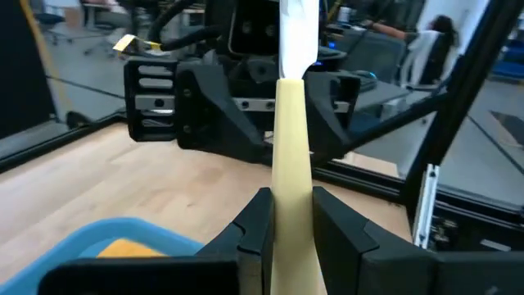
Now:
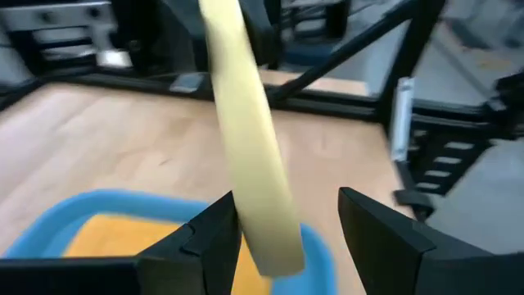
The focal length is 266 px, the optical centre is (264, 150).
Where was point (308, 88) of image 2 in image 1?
[335, 160]
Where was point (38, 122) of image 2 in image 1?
[100, 152]
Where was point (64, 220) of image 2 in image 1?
[93, 238]
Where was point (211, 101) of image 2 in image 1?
[245, 158]
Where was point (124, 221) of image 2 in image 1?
[141, 250]
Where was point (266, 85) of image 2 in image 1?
hidden
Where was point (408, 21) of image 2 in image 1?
[435, 113]
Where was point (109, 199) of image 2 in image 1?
[134, 228]
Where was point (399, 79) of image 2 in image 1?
[428, 165]
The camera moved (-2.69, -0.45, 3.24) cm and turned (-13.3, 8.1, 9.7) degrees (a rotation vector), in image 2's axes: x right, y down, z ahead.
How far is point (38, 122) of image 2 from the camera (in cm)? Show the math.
In image 1: (100, 152)
Lens distortion: small
Corrected for the turn = (100, 152) rotated by (13.3, -8.1, -9.7) degrees = (38, 121)
Disparity in y = 121 - 122 = -1 px, too small to triangulate
Depth ≈ 47.8 cm
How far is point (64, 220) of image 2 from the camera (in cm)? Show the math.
In image 1: (93, 238)
Lens distortion: small
Corrected for the turn = (93, 238) rotated by (13.3, -8.1, -9.7) degrees = (61, 210)
Disparity in y = 210 - 220 = -10 px
Pixels from centre = 210 - 150 = 60 px
Depth = (focal length * move down - pixels from centre * move ahead) / disparity = (266 * (-0.45) - 60 * 3.24) / (-10) = (-119.7 - 194.4) / (-10) = -314.1 / (-10) = 31.4 cm
